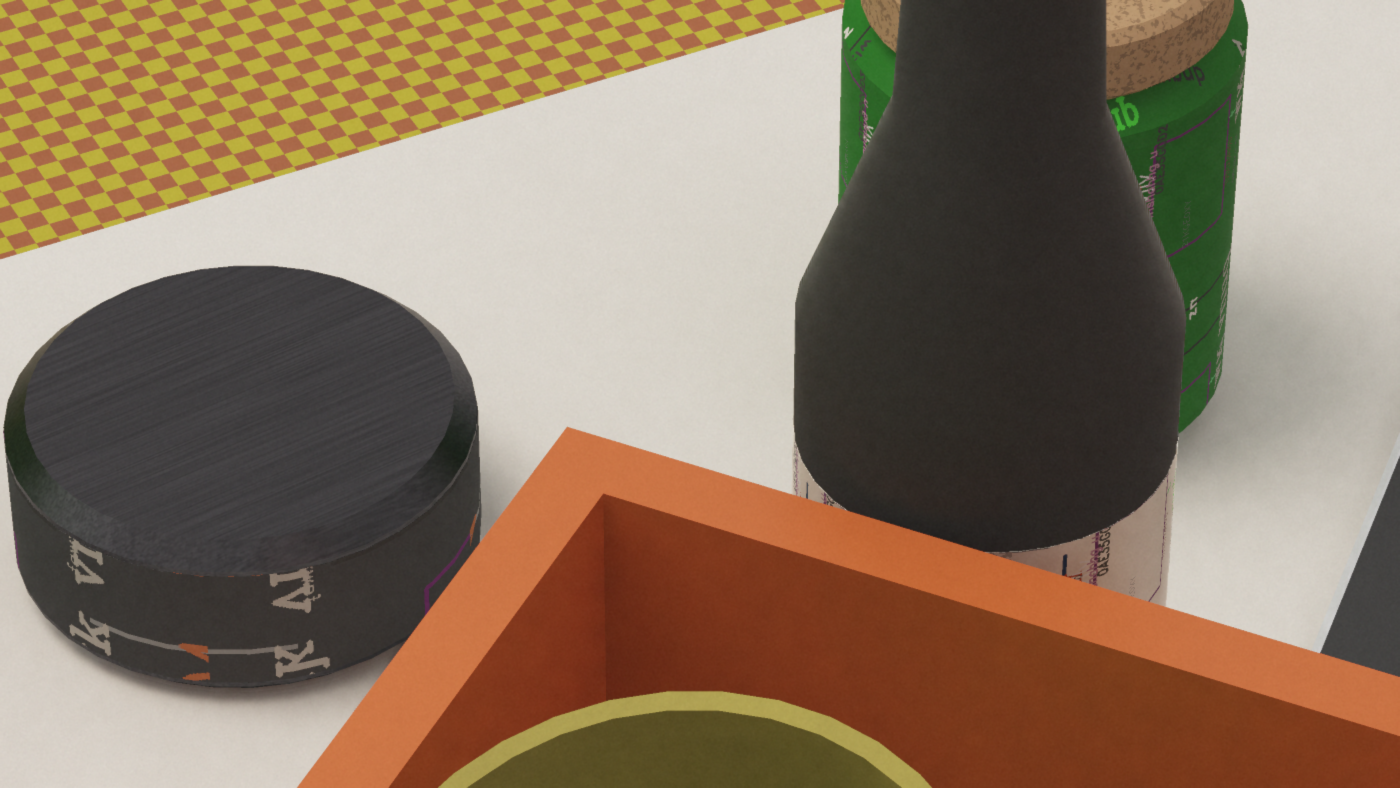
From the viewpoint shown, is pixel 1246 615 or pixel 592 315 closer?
pixel 1246 615

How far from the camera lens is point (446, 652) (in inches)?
32.72

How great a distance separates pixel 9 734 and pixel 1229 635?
256 millimetres

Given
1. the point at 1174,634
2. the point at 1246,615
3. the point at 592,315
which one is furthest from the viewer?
the point at 592,315

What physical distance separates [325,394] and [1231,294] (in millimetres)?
188

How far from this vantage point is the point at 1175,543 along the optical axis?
1.032m

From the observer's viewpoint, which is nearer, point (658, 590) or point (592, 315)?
point (658, 590)

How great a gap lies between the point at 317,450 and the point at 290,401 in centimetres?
1.5

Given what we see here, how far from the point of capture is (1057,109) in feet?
2.700

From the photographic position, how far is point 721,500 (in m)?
0.858

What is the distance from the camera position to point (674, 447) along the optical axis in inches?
41.45

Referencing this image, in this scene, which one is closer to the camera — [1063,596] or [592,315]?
[1063,596]

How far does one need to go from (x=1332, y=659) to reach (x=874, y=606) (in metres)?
0.070

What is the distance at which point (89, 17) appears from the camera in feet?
8.058

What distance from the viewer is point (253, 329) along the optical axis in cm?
102.4

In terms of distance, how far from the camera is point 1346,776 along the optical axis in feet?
2.713

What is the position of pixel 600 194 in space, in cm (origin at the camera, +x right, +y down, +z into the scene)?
(-2.0, -3.9, 111.2)

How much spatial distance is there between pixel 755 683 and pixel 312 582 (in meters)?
0.138

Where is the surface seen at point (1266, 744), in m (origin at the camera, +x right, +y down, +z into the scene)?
(0.083, 0.052, 0.830)

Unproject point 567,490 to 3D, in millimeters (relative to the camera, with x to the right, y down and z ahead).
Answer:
(-20, 15, 859)

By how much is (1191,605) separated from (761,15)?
145.4 centimetres

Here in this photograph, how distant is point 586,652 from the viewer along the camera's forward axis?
2.860 feet

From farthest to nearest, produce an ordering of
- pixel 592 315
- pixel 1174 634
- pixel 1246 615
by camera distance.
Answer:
pixel 592 315 → pixel 1246 615 → pixel 1174 634
